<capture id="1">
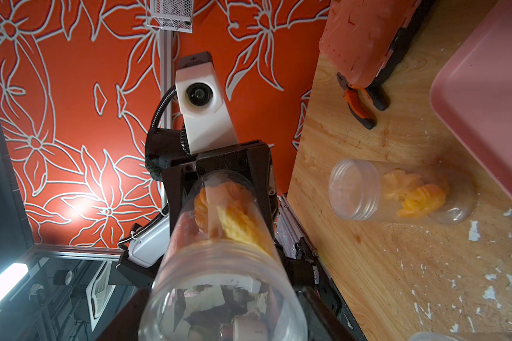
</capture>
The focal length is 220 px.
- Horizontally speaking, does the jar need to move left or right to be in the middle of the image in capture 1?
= left
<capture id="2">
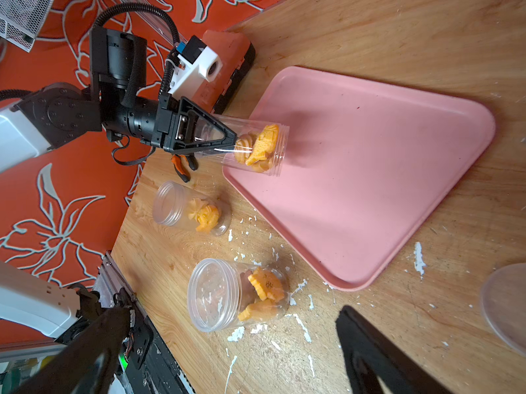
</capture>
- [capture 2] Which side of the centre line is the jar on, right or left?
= left
